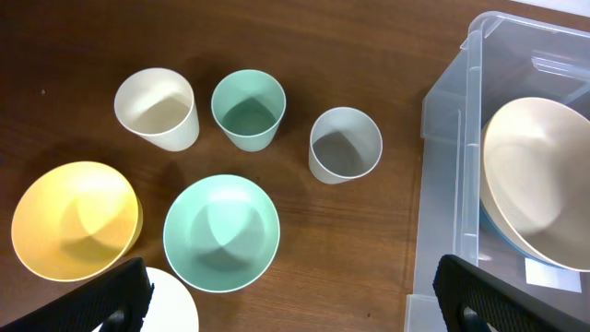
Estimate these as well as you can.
Q1. From the jaws, how far left or right is the yellow bowl seen at (78, 218)? Roughly is fine.
A1. 25 cm to the left

Q2. How far would my fingertips travel in a straight line to get to the white bowl seen at (536, 135)? Roughly is fine.
A2. 43 cm

Q3. Distance the end effector must still advance to draw level with the yellow bowl seen at (78, 218)? Roughly is fine.
A3. 21 cm

Q4. what's the side-to-side gap from the fingers to the white cup seen at (345, 137)
Roughly is fine.
A4. 6 cm to the right

